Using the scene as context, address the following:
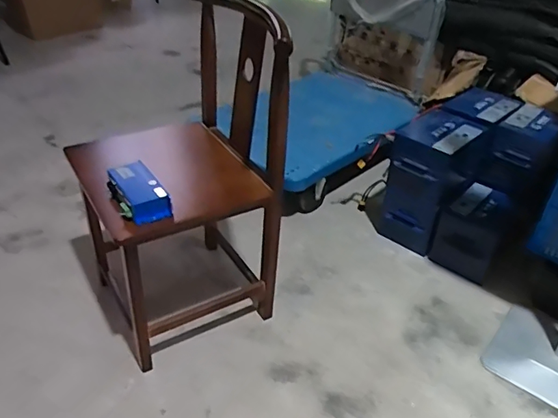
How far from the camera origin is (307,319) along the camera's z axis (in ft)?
4.28

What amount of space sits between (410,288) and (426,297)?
5.5 centimetres

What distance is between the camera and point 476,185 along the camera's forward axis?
5.040 ft

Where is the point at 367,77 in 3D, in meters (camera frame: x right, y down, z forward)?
(0.427, -0.626, 2.380)

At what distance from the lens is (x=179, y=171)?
1.42m

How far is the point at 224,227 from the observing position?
4.986ft

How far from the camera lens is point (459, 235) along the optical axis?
1444 millimetres

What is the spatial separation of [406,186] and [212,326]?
2.321ft

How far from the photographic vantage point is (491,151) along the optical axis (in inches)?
60.10

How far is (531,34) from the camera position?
173.1cm

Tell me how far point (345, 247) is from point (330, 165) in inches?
11.02

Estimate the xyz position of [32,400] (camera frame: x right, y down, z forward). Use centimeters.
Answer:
(-57.7, 44.9, 114.5)

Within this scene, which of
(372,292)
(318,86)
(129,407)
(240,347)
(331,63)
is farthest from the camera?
(331,63)

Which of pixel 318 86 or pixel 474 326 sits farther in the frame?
pixel 318 86

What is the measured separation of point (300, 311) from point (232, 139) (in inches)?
19.46

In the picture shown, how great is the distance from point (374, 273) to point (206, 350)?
0.56 m

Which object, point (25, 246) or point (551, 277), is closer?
point (551, 277)

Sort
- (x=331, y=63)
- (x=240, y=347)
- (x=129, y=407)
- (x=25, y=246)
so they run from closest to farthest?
(x=129, y=407), (x=240, y=347), (x=25, y=246), (x=331, y=63)

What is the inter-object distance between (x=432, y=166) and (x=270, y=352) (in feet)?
2.26

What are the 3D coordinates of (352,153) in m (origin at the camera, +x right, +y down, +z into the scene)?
(0.251, -0.186, 1.666)

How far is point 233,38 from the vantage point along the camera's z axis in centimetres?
128.8

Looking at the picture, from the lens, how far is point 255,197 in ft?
3.51

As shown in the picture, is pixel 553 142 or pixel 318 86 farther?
pixel 318 86
